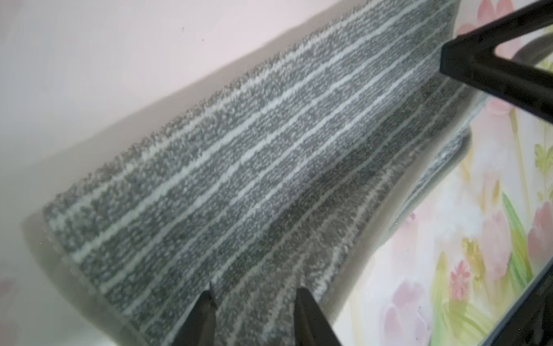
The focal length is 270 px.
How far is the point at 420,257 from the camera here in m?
0.21

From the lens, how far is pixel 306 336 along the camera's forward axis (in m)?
0.08

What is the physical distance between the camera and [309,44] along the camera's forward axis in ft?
0.44

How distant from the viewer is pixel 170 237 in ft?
0.36

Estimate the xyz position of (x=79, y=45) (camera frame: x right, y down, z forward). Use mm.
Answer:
(-77, -46, 97)

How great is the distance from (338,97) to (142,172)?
0.10 meters

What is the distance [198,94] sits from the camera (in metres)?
0.12

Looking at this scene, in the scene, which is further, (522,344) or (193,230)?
(522,344)

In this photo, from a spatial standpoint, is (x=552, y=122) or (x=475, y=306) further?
(x=475, y=306)

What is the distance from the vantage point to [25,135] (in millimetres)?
92

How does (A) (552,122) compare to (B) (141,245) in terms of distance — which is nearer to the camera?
(B) (141,245)

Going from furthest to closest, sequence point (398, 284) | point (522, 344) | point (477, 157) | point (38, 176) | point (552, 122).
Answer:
1. point (522, 344)
2. point (477, 157)
3. point (398, 284)
4. point (552, 122)
5. point (38, 176)

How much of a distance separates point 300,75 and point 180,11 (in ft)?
0.21

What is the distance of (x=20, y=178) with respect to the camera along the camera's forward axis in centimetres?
9.2

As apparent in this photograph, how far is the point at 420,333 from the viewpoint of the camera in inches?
8.40

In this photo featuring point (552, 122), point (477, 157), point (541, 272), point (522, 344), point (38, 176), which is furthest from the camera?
point (541, 272)

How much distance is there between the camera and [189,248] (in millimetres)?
116

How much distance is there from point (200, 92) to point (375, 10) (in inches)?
4.53

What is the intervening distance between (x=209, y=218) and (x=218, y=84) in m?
0.06

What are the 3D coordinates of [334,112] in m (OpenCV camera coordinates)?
(0.031, -0.031, 0.148)

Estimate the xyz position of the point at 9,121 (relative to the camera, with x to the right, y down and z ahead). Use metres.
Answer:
(-0.096, -0.017, 0.089)

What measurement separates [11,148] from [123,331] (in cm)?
7.8

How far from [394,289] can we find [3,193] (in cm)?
21.7
